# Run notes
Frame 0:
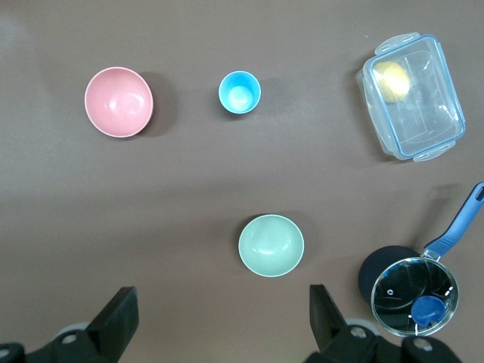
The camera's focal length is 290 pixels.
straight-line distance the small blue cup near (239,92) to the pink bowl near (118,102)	10.0 inches
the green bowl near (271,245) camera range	25.8 inches
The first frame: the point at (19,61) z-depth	24.1 inches
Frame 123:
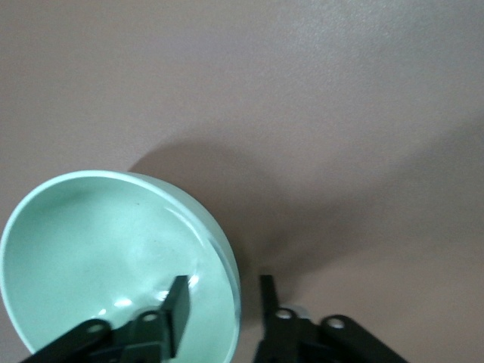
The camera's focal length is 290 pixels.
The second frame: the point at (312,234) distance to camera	7.1 inches
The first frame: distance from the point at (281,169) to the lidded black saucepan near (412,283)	14.4 inches
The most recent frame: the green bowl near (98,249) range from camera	7.1 inches
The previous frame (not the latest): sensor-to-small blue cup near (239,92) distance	23.9 inches
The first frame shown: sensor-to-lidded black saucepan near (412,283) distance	24.1 inches
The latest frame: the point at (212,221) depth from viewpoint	6.6 inches
